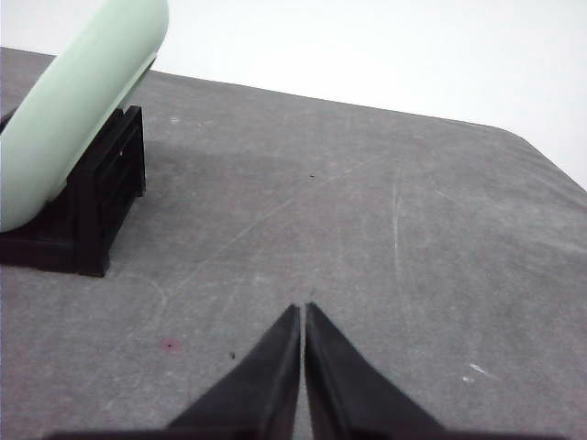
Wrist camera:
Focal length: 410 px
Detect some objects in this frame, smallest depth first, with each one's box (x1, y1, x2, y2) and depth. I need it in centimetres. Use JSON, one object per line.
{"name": "light green plate", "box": [0, 0, 169, 232], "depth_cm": 19.6}
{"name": "black rack", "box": [0, 106, 146, 277], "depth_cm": 26.2}

